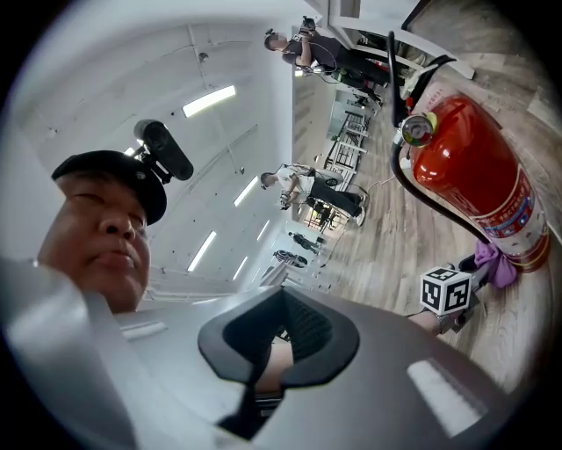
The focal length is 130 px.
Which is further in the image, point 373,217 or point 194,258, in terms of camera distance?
point 194,258

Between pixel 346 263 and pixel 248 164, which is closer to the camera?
pixel 346 263

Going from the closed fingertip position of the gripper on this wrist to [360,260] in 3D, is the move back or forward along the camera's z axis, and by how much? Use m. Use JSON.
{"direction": "forward", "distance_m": 0.974}

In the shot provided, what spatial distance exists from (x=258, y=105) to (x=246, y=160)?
1.78 metres

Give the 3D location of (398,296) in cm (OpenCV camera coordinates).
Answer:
(51.6, 34.3, 44.5)

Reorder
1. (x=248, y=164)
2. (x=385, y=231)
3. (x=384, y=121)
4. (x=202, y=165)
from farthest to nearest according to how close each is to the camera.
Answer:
(x=248, y=164) → (x=202, y=165) → (x=384, y=121) → (x=385, y=231)

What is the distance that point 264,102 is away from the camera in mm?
2960

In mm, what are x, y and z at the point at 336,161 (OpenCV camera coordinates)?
(1540, -1755, 3590)

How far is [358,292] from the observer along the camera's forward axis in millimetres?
834

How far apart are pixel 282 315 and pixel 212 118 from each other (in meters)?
3.71

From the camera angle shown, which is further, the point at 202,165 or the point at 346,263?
the point at 202,165

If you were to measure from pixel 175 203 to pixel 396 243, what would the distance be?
12.216 feet

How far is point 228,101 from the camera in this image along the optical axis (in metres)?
2.43

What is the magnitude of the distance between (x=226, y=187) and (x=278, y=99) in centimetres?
301.1

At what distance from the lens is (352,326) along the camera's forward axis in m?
0.05

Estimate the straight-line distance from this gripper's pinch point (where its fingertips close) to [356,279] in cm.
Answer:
112.6

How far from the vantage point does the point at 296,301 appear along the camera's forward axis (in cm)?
8.2

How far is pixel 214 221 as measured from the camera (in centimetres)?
420.7

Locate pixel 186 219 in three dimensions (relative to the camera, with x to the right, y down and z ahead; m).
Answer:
(-2.618, -0.043, 3.108)

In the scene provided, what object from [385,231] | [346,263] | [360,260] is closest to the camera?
[385,231]

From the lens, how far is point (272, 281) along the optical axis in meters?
1.38

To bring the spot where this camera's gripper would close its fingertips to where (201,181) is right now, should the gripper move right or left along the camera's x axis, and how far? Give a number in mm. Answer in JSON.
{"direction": "left", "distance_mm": 2153}

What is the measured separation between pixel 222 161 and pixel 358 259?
394.2cm

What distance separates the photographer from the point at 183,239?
10.518 feet

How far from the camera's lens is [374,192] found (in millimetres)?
1400

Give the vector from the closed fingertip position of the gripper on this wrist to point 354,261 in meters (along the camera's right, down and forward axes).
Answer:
(0.702, 0.351, 1.102)

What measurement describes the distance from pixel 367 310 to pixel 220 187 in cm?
442.2
